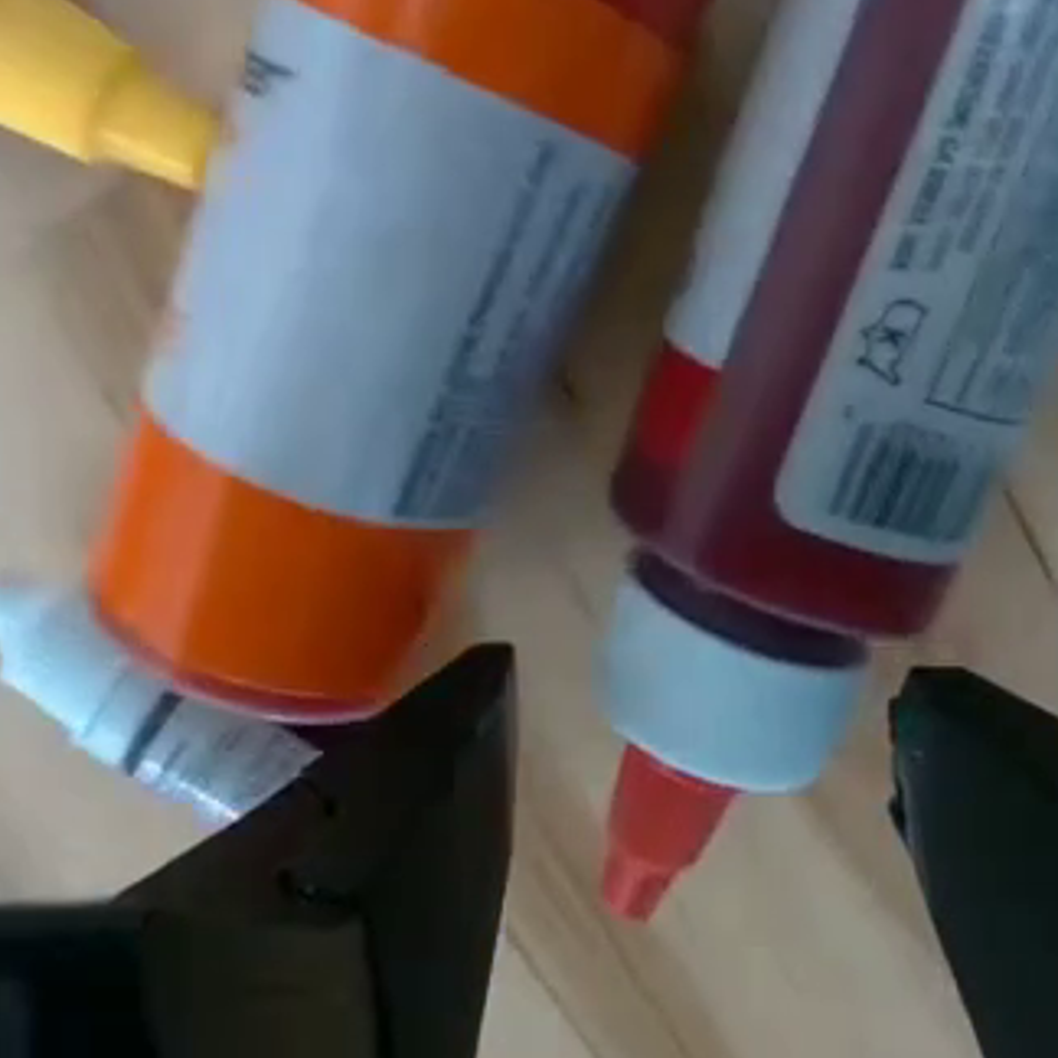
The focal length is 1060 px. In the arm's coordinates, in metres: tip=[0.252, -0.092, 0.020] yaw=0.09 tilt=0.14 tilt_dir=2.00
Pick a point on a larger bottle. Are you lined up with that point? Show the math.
Larger bottle: pixel (984, 40)
Going straight down, the gripper lands at: (717, 698)
Gap right in the picture ≈ 0.019 m
Gap up in the picture ≈ 0.059 m
Picture right, in the arm's axes = (cos(yaw), sin(yaw)) = (cos(0.09), sin(0.09)) = (0.996, 0.090)
Picture up, in the arm's axes = (-sin(yaw), cos(yaw)) = (-0.090, 0.996)
Move = gap right * picture right + gap up * picture up = 0.019 * (0.996, 0.090) + 0.059 * (-0.090, 0.996) = (0.014, 0.060) m
New position = tip + move = (0.252, -0.092) + (0.014, 0.060) = (0.266, -0.032) m
Distance to move = sqrt(0.014^2 + 0.060^2) = 0.062 m
Lined up (within 0.02 m)? 0.062 >= 0.02, so no
